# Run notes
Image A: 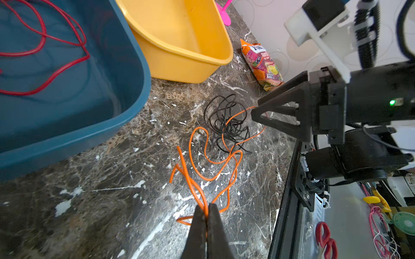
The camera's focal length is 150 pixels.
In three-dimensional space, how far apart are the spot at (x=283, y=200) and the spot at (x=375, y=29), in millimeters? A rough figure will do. 252
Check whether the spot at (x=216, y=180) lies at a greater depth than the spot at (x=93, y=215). yep
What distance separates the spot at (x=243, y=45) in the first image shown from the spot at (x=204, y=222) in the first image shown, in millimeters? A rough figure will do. 401
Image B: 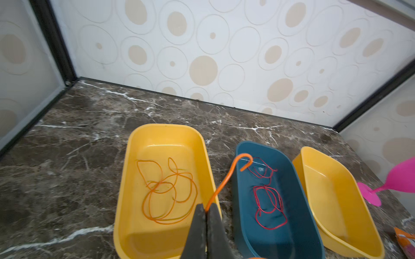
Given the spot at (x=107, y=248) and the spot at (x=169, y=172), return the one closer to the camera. spot at (x=107, y=248)
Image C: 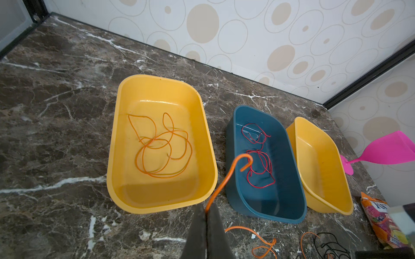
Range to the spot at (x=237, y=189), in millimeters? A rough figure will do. 247
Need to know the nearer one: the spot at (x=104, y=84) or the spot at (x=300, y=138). spot at (x=104, y=84)
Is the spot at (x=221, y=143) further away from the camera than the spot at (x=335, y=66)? nope
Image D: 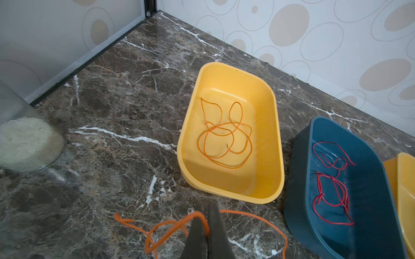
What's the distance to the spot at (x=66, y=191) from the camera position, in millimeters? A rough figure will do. 194
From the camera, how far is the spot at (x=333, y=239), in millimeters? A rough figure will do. 253
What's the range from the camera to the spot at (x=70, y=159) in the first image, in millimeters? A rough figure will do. 123
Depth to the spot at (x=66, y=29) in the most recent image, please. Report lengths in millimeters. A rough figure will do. 295
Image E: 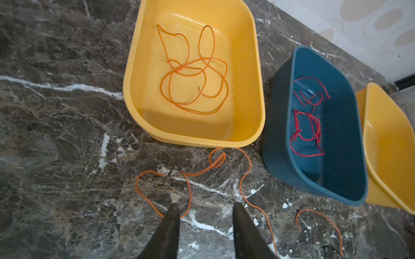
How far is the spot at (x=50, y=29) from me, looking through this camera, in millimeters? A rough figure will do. 187
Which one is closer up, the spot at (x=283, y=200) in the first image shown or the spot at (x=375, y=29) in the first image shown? spot at (x=375, y=29) in the first image shown
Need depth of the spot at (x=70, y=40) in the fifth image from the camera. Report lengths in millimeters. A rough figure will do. 192
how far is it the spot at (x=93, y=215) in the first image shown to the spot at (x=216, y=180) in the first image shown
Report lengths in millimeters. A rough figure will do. 135
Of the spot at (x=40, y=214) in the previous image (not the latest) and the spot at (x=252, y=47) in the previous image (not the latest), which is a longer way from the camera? spot at (x=252, y=47) in the previous image (not the latest)
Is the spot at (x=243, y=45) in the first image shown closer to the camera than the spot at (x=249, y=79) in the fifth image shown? nope
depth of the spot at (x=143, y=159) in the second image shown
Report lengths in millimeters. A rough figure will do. 340
